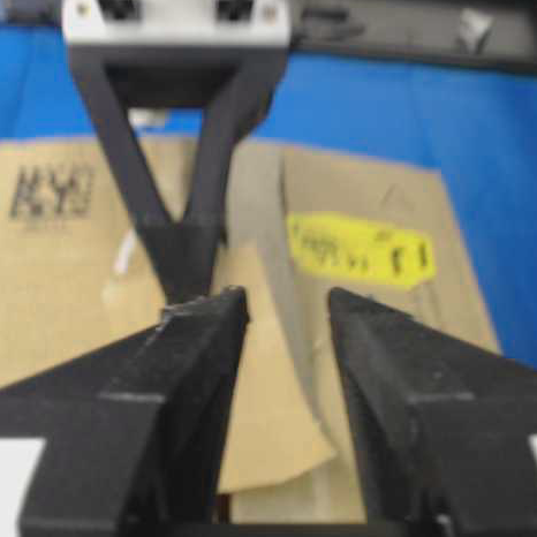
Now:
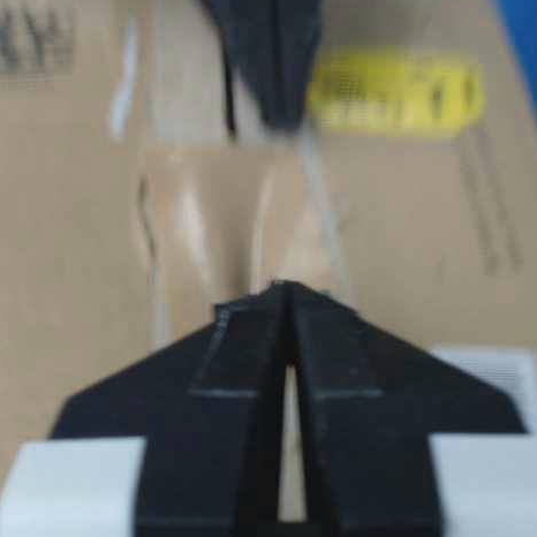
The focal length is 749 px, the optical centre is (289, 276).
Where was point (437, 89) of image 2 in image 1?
[396, 249]
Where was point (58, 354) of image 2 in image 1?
hidden
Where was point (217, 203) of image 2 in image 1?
hidden
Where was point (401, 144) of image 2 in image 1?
[364, 294]
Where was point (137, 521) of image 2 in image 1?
on the gripper
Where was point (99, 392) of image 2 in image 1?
on the gripper
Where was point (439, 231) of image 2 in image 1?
hidden
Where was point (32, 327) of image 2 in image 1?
hidden
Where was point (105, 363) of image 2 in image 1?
hidden
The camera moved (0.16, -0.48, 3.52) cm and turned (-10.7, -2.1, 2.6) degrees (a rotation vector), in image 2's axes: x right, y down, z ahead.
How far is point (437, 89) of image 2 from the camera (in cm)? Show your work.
In image 1: (396, 249)
Lens distortion: small
Corrected for the turn = (396, 249) rotated by (10.7, 2.1, -2.6) degrees = (423, 100)
Shift in x = 423 - 437 = -14 px
Pixels from centre = 423 - 289 = 134 px
Depth = (focal length × move right - pixels from centre × move ahead) / shift = (749 × 0.16 - 134 × 3.52) / (-14) = (119.84 - 471.68) / (-14) = -351.84 / (-14) = 25.1 cm
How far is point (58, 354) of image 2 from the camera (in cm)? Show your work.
In image 1: hidden, so can't triangulate
Estimated depth ≈ 18.6 cm
